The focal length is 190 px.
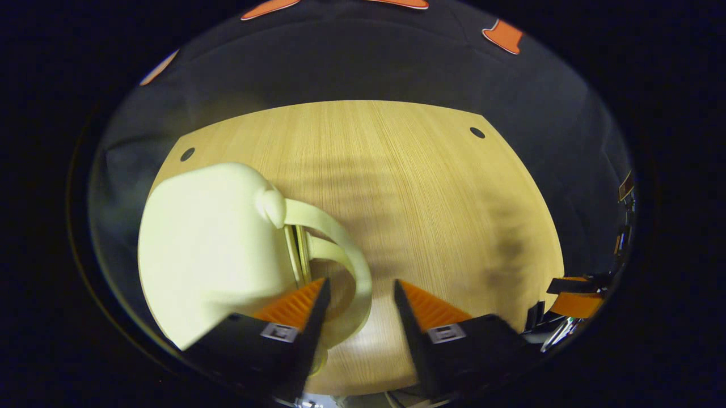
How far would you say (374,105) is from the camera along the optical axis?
0.43 m

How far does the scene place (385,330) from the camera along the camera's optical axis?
19.2 centimetres

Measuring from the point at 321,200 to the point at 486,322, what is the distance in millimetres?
281

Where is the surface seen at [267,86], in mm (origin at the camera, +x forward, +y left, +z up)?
(327, 249, 364)

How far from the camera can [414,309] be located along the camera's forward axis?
9.1 centimetres

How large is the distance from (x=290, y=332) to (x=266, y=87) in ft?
1.81

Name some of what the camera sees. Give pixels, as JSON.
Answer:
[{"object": "wooden table", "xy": [408, 170]}, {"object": "small pale cream suitcase", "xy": [210, 250]}]

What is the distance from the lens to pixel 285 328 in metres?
0.06

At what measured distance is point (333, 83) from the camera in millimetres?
362

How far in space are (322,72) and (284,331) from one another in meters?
0.51

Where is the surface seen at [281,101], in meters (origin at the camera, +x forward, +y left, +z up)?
(0.392, 0.229, 0.341)

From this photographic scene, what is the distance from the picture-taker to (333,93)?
396mm

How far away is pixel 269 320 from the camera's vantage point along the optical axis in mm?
71

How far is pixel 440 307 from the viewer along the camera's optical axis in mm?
89
